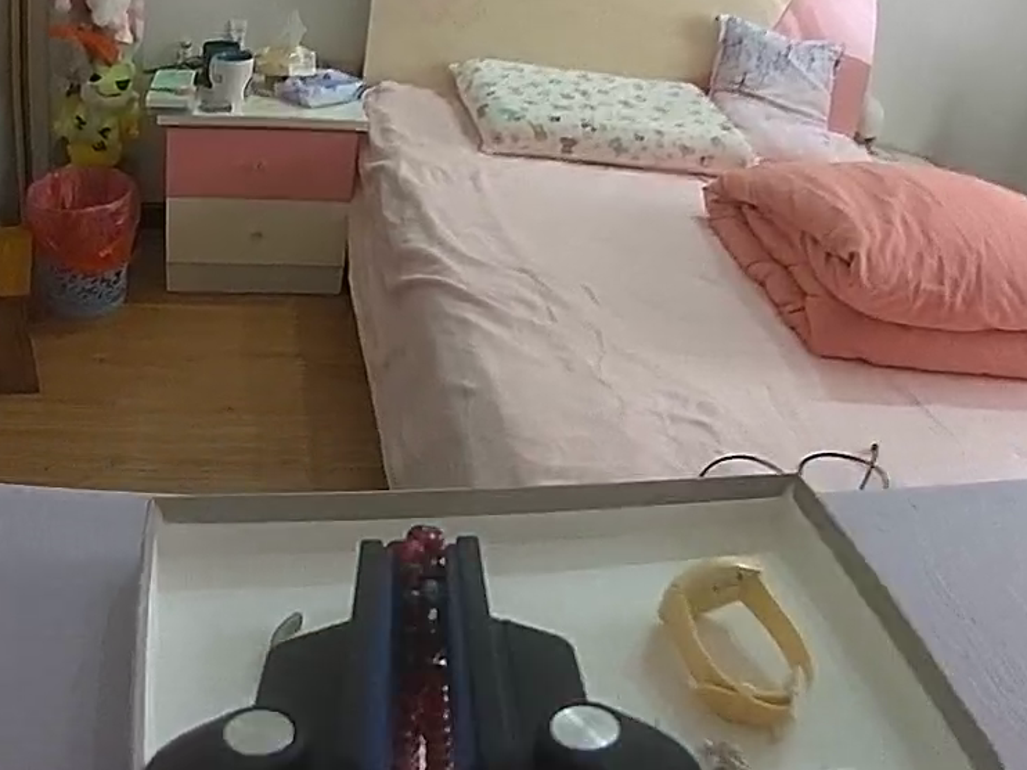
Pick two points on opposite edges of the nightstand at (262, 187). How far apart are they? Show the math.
Physical size ≈ 46.0 cm
Edge pixels: (261, 291), (263, 97)
Apparent size = √((263 − 261)² + (291 − 97)²) = 194 px
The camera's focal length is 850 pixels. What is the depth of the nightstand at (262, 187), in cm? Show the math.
Depth = focal length × physical size / apparent size = 850 × 46.0 / 194 = 201.5 cm
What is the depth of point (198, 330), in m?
1.87
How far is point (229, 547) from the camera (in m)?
0.36
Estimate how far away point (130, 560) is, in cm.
35.8
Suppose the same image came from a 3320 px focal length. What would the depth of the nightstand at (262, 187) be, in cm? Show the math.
Depth = focal length × physical size / apparent size = 3320 × 46.0 / 194 = 787.2 cm
